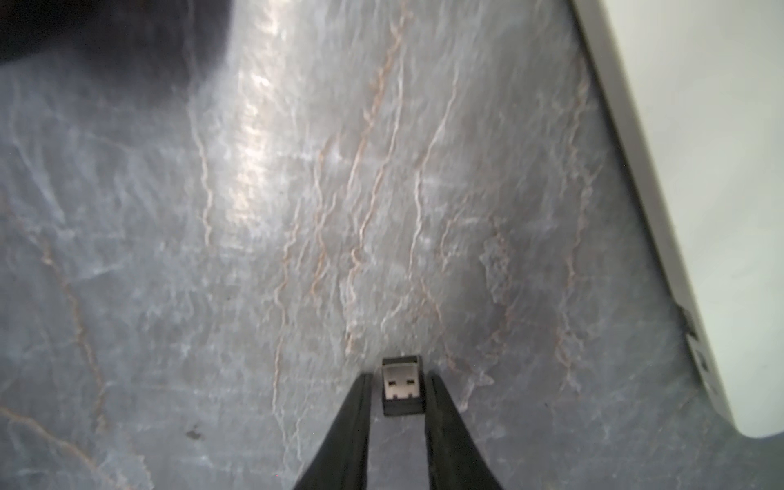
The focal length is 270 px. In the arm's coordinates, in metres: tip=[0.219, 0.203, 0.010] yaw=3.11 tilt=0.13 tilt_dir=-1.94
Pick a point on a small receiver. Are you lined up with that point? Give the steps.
Small receiver: pixel (402, 384)
Going straight down, the gripper lands at: (395, 394)
Error right in the picture ≈ 0.002 m
Error up in the picture ≈ 0.007 m
Picture right, in the arm's axes = (cos(yaw), sin(yaw)) = (cos(3.11), sin(3.11)) = (-1.000, 0.032)
Picture up, in the arm's axes = (-sin(yaw), cos(yaw)) = (-0.032, -1.000)
Move = error right * picture right + error up * picture up = 0.002 * (-1.000, 0.032) + 0.007 * (-0.032, -1.000) = (-0.002, -0.007) m
Goal = tip + move = (0.219, 0.203) + (-0.002, -0.007) = (0.217, 0.196) m
Length of the move = sqrt((-0.002)^2 + (-0.007)^2) = 0.007 m
Lined up (within 0.02 m)? 0.007 < 0.02, so yes
